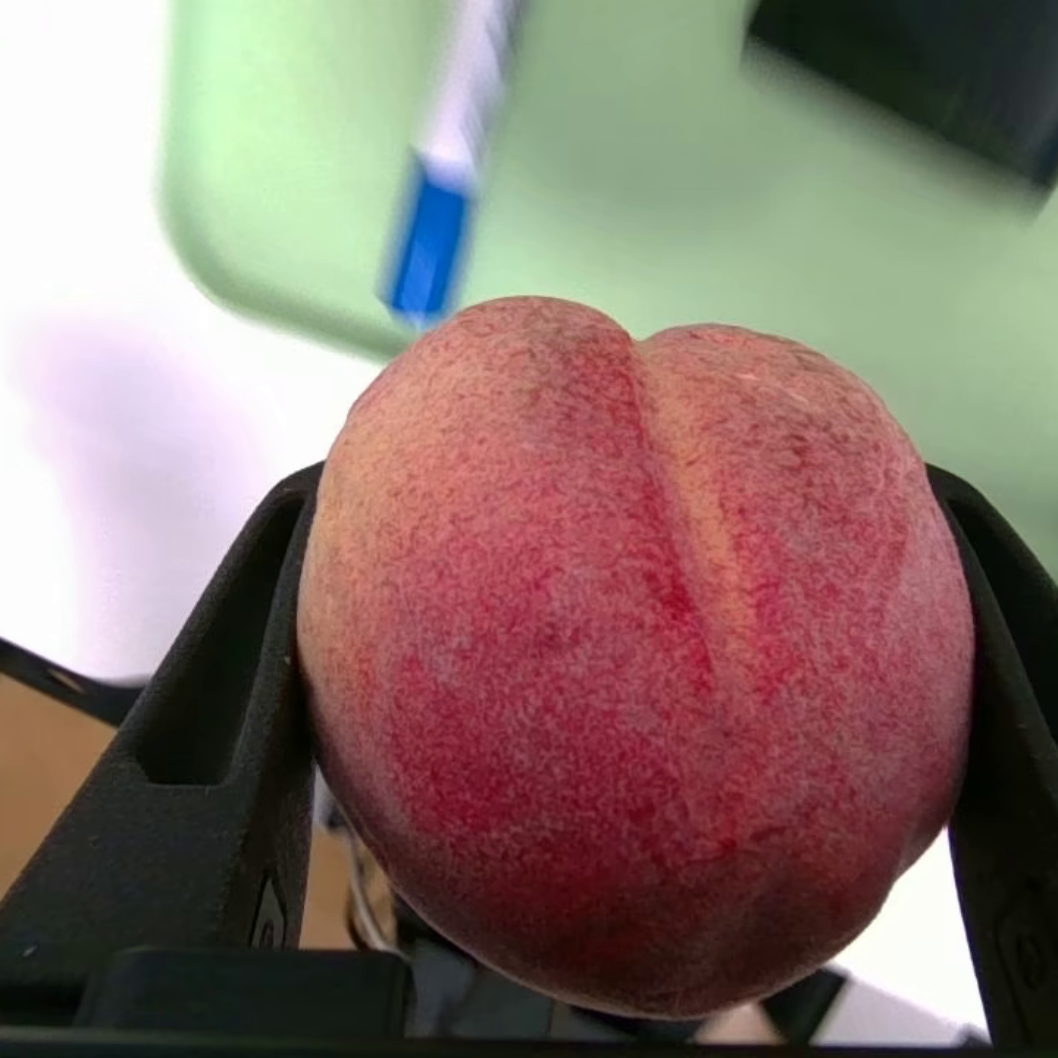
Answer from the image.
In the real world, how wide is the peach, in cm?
6.1 centimeters

